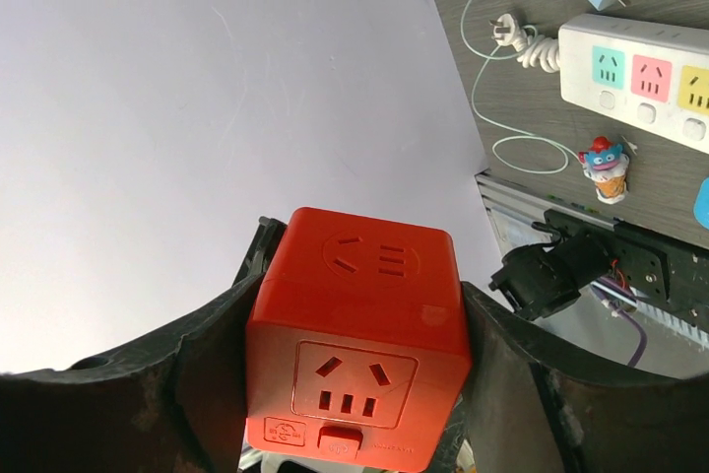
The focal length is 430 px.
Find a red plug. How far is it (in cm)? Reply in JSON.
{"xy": [357, 345], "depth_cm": 10.6}
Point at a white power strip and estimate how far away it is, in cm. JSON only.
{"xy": [682, 81], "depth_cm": 31.2}
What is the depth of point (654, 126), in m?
0.355
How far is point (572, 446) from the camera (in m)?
0.061
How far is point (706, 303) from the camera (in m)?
0.436
